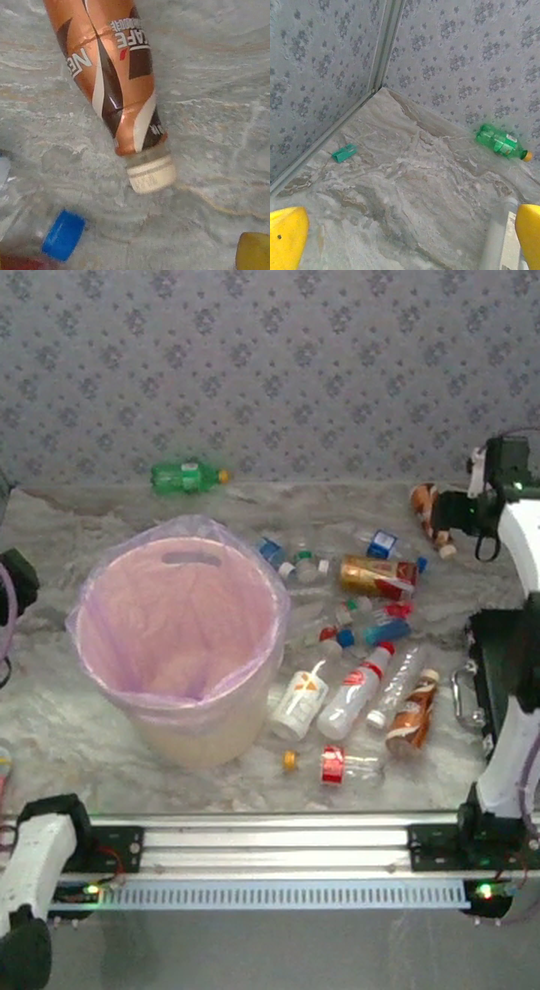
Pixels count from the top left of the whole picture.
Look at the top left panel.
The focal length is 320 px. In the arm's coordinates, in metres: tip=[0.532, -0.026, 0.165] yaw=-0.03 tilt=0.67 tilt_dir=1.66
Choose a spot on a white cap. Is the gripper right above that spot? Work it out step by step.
White cap: pixel (152, 175)
Going straight down, the gripper lands at: (135, 221)
Offset right in the picture ≈ 0.013 m
Offset up in the picture ≈ 0.029 m
Picture right, in the arm's axes = (cos(yaw), sin(yaw)) = (cos(-0.03), sin(-0.03)) = (1.000, -0.030)
Picture up, in the arm's axes = (-sin(yaw), cos(yaw)) = (0.030, 1.000)
Move = offset right × picture right + offset up × picture up = 0.013 × (1.000, -0.030) + 0.029 × (0.030, 1.000) = (0.014, 0.029) m
Goal = tip + move = (0.532, -0.026) + (0.014, 0.029) = (0.546, 0.003) m
Length of the move = √(0.014² + 0.029²) = 0.032 m
Lined up (within 0.02 m)? 0.032 ≥ 0.02, so no
